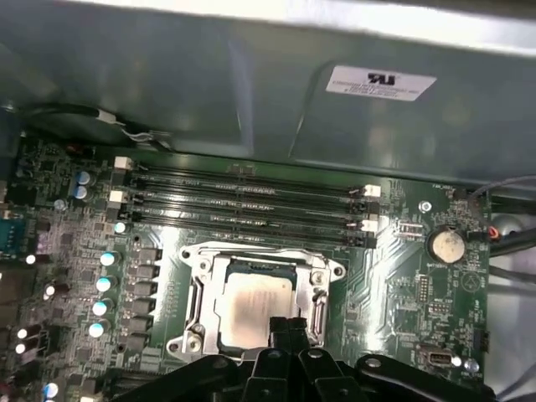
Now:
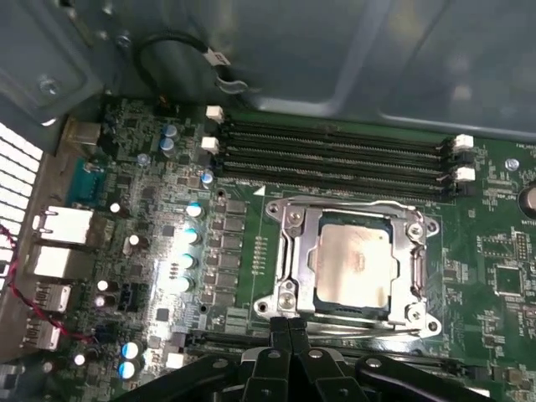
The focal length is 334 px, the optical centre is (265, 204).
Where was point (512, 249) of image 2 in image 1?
[414, 291]
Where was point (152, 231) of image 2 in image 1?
[72, 276]
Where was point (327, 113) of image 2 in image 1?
[240, 154]
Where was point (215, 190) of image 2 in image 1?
[131, 236]
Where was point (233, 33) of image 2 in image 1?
[117, 104]
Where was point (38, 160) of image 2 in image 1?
out of view
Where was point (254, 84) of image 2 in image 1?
[163, 130]
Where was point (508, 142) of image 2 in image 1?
[425, 183]
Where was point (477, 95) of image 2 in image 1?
[379, 153]
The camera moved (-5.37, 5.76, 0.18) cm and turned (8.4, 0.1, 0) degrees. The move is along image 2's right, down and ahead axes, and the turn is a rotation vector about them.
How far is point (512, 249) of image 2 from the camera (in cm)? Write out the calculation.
In image 1: (414, 291)
Lens distortion: small
With the camera's turn undone = (414, 291) rotated by (-8.4, -0.1, 0) degrees = (421, 346)
Shift in y = 346 − 249 = 97 px
Pixels from centre = 346 − 204 = 142 px
Depth = (focal length × move down − pixels from centre × move ahead) / shift = (334 × 5.76 − 142 × 0.18) / 97 = (1923.84 − 25.56) / 97 = 1898.28 / 97 = 19.6 cm
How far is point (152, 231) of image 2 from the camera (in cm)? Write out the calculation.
In image 1: (72, 276)
Lens distortion: small
With the camera's turn undone = (72, 276) rotated by (-8.4, -0.1, 0) degrees = (63, 329)
Shift in y = 329 − 231 = 98 px
Pixels from centre = 329 − 204 = 125 px
Depth = (focal length × move down − pixels from centre × move ahead) / shift = (334 × 5.76 − 125 × 0.18) / 98 = (1923.84 − 22.5) / 98 = 1901.34 / 98 = 19.4 cm
